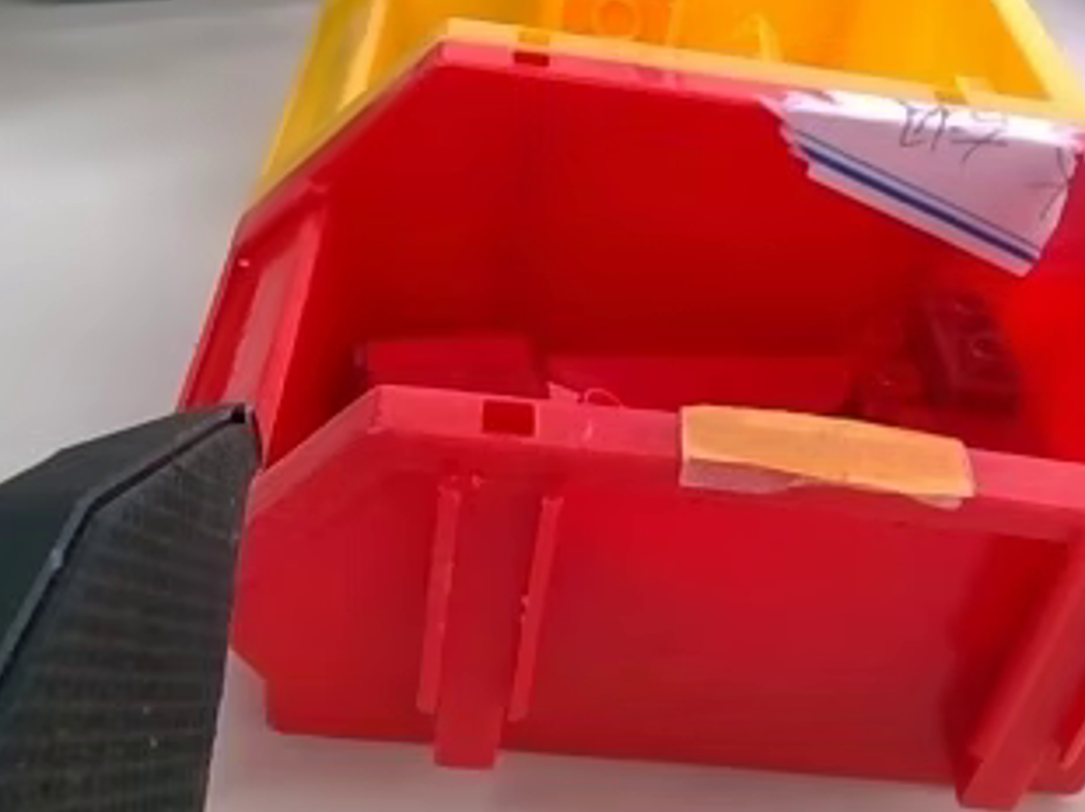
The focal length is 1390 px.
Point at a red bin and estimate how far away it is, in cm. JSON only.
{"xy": [677, 456], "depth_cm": 19.1}
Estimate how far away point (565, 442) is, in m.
0.189
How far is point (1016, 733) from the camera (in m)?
0.227
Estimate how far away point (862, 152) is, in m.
0.274
